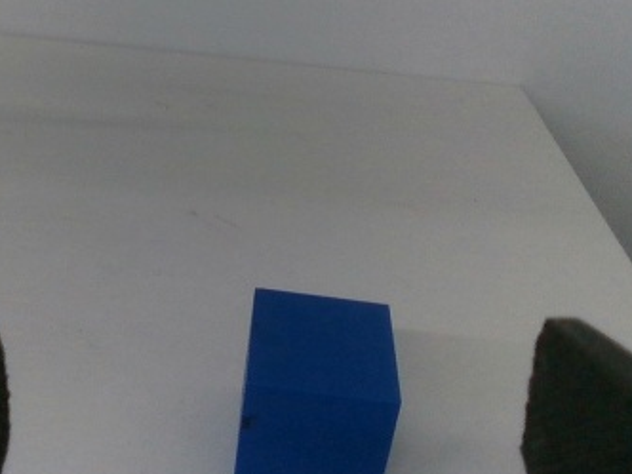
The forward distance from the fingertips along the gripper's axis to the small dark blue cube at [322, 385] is 5 in.
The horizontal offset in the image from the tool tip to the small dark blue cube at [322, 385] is 1 in right.
